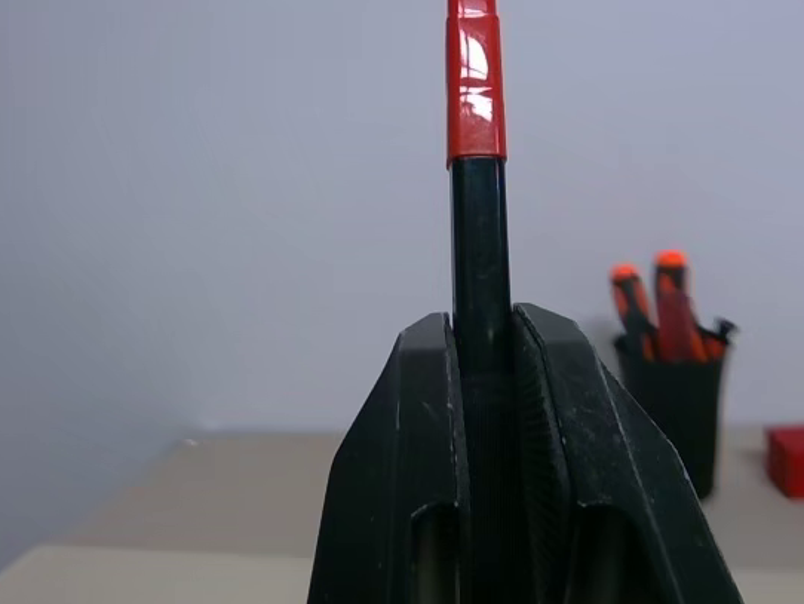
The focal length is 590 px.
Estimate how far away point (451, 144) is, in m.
0.106
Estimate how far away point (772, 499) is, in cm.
42.1
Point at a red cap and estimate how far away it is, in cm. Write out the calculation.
Pixel: (473, 82)
Edges: (447, 76), (501, 75)
Apparent span = √((501 − 447)² + (76 − 75)²) = 54 px
Physical span ≈ 1.0 cm
Depth = focal length × physical span / apparent span = 590 × 1.0 / 54 = 10.9 cm
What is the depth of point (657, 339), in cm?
42.5
